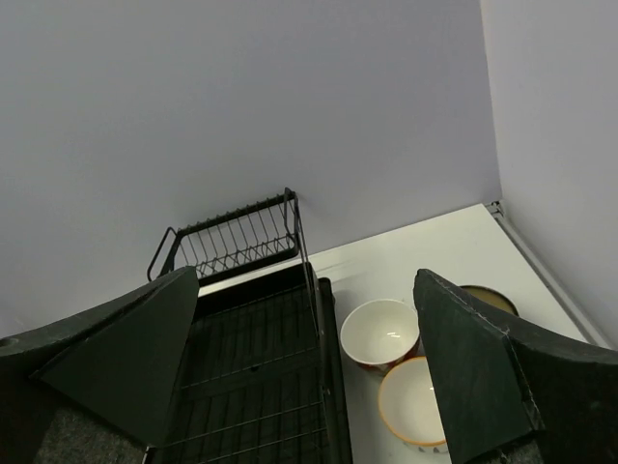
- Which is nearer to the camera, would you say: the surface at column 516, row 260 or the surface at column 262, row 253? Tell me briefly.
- The surface at column 516, row 260 is closer to the camera.
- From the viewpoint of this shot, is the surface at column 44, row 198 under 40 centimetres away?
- no
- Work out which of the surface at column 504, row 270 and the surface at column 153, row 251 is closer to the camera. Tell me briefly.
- The surface at column 504, row 270 is closer to the camera.
